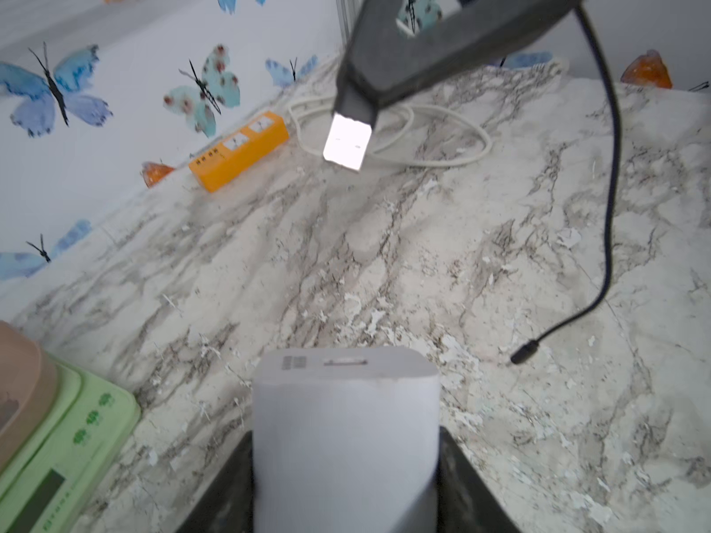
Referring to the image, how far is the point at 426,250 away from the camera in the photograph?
0.328 metres

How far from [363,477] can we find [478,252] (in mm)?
284

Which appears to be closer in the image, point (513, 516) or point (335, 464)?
point (335, 464)

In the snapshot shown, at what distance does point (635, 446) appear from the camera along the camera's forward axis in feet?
0.698

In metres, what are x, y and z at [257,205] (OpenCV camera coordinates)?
(-0.138, -0.078, 0.410)

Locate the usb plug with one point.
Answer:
[347, 143]

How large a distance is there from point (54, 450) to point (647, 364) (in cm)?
47.9

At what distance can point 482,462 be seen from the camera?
21.6 cm

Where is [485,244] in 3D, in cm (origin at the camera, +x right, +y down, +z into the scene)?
(13.5, -2.1, 32.4)

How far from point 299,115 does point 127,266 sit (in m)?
0.358

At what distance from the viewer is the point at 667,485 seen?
0.200 m

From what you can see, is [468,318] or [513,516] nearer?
[513,516]

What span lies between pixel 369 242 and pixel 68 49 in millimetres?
462

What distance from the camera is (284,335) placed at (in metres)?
0.290

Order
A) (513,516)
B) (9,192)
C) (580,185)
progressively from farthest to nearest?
(9,192)
(580,185)
(513,516)

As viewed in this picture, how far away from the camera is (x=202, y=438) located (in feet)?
0.801

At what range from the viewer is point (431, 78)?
8.2 cm

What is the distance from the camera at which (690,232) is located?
30.3 centimetres
